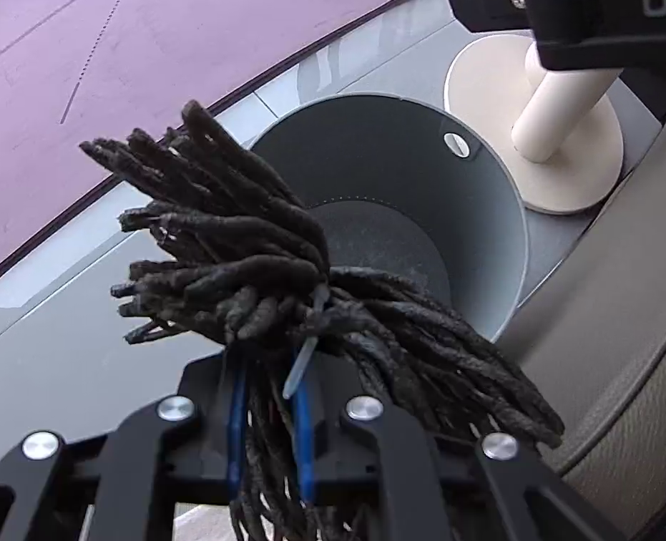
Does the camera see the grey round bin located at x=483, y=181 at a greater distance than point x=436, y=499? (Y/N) Y.
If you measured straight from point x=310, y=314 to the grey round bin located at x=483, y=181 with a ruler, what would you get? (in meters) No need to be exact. Roughly 0.27 meters.
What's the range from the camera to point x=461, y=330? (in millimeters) Roughly 132 millimeters.
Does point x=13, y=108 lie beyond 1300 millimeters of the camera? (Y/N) N.
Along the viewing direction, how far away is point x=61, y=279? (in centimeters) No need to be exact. Roughly 57 centimeters.
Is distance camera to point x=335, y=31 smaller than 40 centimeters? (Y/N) N.
